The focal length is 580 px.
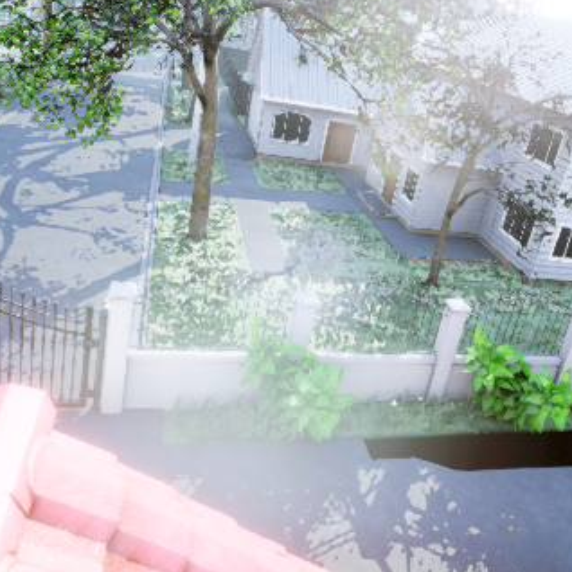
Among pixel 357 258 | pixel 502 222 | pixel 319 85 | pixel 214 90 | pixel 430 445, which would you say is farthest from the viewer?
pixel 319 85

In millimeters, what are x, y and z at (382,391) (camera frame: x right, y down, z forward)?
(2131, 2177, 12668)

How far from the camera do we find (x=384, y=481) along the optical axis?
11.0m

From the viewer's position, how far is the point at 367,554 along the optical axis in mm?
9594

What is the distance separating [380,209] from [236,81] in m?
21.0

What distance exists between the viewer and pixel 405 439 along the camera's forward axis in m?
12.0

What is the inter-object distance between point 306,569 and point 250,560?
24.7 inches

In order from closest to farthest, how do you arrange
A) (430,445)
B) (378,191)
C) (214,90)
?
(430,445), (214,90), (378,191)

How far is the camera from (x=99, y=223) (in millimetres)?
18871

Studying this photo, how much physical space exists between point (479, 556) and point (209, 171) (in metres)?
12.4

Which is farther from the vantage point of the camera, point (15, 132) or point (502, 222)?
point (15, 132)

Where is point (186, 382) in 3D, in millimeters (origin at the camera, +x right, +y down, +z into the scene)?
(-1819, 1727, 11651)

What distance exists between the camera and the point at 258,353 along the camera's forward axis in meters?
10.9

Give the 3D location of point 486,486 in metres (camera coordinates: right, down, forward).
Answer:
(3.84, 3.71, 11.17)

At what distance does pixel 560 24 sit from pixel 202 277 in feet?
65.3

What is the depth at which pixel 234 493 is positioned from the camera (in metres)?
10.3

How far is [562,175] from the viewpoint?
17.6 metres

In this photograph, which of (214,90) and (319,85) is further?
(319,85)

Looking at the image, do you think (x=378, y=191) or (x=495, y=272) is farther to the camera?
(x=378, y=191)

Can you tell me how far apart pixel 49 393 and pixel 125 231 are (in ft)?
25.7

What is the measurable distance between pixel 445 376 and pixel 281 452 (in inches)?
155

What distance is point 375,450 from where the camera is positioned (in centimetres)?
1162

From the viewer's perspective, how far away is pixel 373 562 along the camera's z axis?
9.49 metres
